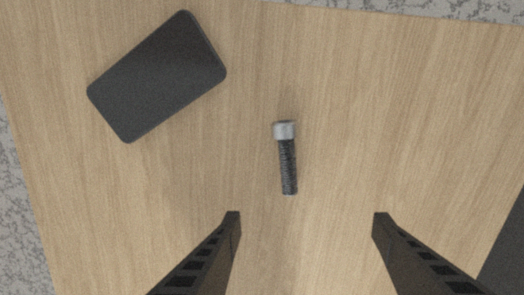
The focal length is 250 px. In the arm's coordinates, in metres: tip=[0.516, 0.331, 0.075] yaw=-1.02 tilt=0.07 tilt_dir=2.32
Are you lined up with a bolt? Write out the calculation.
Bolt: at (287, 153)
Where the gripper would land: (306, 151)
Error right in the picture: about -0.021 m
Error up in the picture: about 0.004 m
Picture right, in the arm's axes = (cos(yaw), sin(yaw)) = (cos(-1.02), sin(-1.02)) = (0.523, -0.852)
Picture up, in the arm's axes = (-sin(yaw), cos(yaw)) = (0.852, 0.523)
Move = error right * picture right + error up * picture up = -0.021 * (0.523, -0.852) + 0.004 * (0.852, 0.523) = (-0.008, 0.020) m
Goal = tip + move = (0.516, 0.331) + (-0.008, 0.020) = (0.508, 0.351) m
Length of the move = sqrt((-0.008)^2 + 0.020^2) = 0.022 m
Lined up (within 0.02 m)? 0.022 >= 0.02, so no
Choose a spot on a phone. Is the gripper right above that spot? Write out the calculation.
Phone: at (157, 78)
Where the gripper would land: (306, 151)
Error right in the picture: about -0.165 m
Error up in the picture: about 0.084 m
Picture right, in the arm's axes = (cos(yaw), sin(yaw)) = (cos(-1.02), sin(-1.02)) = (0.523, -0.852)
Picture up, in the arm's axes = (-sin(yaw), cos(yaw)) = (0.852, 0.523)
Move = error right * picture right + error up * picture up = -0.165 * (0.523, -0.852) + 0.084 * (0.852, 0.523) = (-0.015, 0.185) m
Goal = tip + move = (0.516, 0.331) + (-0.015, 0.185) = (0.501, 0.516) m
Length of the move = sqrt((-0.015)^2 + 0.185^2) = 0.186 m
Lined up (within 0.02 m)? 0.186 >= 0.02, so no
